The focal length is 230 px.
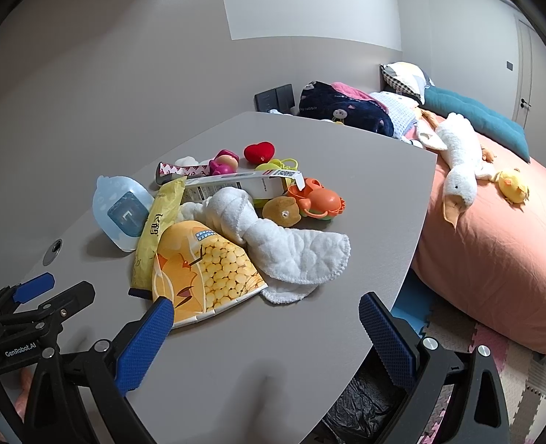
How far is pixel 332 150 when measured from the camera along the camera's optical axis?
1.168 ft

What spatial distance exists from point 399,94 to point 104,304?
81.77 inches

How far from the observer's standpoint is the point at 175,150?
17.84 inches

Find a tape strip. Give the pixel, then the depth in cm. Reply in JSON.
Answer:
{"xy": [180, 169], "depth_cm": 31.6}

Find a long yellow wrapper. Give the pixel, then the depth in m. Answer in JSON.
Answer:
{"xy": [156, 225], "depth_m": 0.215}

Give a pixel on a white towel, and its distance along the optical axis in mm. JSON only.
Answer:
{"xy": [286, 243], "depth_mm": 195}

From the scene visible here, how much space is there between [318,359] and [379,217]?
6.58 inches

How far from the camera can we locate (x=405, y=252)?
199 mm

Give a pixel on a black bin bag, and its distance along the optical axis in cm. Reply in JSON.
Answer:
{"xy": [364, 400], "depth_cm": 57.0}

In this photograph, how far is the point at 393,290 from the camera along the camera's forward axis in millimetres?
173

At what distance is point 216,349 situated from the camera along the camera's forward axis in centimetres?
15.5

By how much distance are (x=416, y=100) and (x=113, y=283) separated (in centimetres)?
198.7

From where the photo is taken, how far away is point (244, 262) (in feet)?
0.602

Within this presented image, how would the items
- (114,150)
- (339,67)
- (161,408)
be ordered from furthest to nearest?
(339,67)
(114,150)
(161,408)

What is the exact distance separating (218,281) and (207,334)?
4.9 cm

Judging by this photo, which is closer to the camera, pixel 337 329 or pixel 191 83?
pixel 337 329

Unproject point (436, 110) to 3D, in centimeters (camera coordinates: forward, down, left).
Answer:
(125.1, -89.6, -128.8)

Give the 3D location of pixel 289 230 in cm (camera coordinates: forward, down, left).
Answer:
(20.3, 0.8, -1.5)

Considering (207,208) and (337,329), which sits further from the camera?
(207,208)

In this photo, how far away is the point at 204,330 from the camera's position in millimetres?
168

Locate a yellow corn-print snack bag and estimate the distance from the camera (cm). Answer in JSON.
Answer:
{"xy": [206, 275], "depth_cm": 17.7}

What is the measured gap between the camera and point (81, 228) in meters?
0.303

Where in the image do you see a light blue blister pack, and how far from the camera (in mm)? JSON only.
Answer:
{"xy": [122, 210], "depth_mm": 241}
